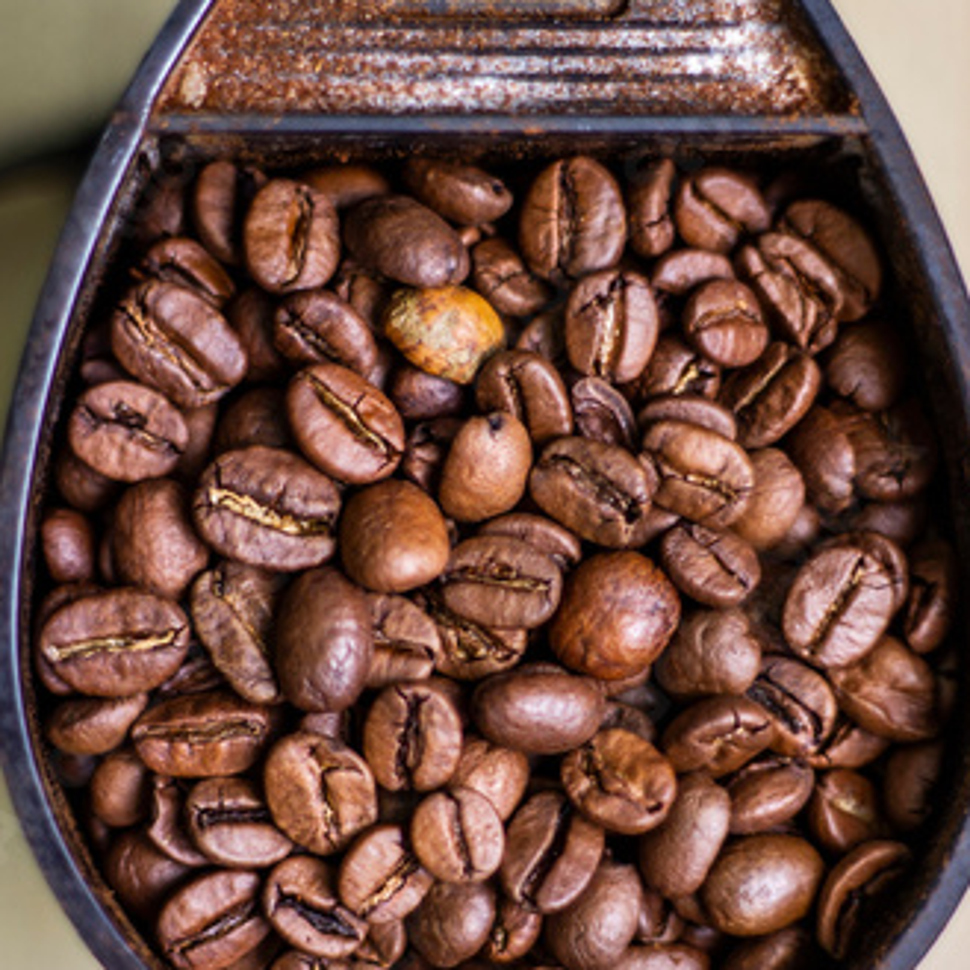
[request] If you stretched a string from the dark metal frame at <941, 367> straight to the pile of coffee beans at <496, 608>, how long would it be (millimetres)? No need to be exact. Leave out the unit.
[reply] 39
[request] So how far away from us is the roasted coffee bean at <113, 641> in this picture (millimetres)? No need to be exact. Leave out the unit.
[reply] 142
[request] Compute the norm of the vector from point <582, 888> to the roasted coffee bean at <113, 641>. Measure in millimetres. No need to be exact. Leave out the unit.
[reply] 41
[request] Work out how far point <768, 266> is from the teardrop shaped container at <517, 60>. Measure in millimetres. No need to be exact. Leave out the unit.
[reply] 26
[request] Tell me how far it is between point <505, 641> and point <682, 906>. Measure in millimetres. No need to be exact. Leave out the unit.
[reply] 26
[request] What depth would a depth sensor at the camera report for the teardrop shaped container (millimetres)? No need to be exact. Leave out the unit.
[reply] 143
[request] In this picture, how far from the camera is the pile of coffee beans (millimetres)? No need to be exact. Leave out the unit.
[reply] 144
